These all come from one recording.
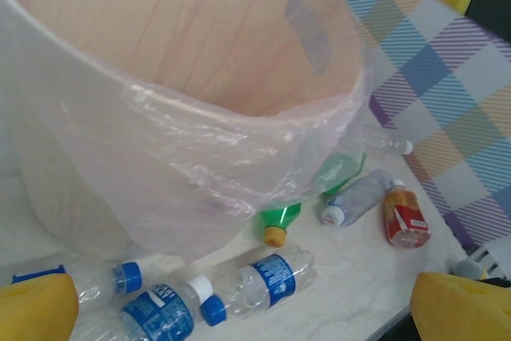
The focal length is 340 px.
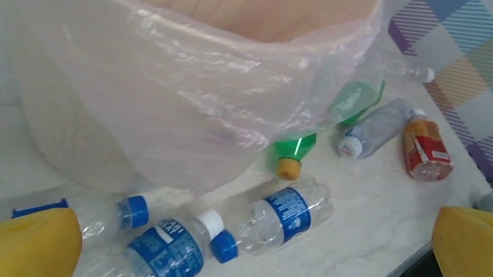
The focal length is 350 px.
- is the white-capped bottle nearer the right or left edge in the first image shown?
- Left
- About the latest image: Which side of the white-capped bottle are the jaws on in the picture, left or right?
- Right
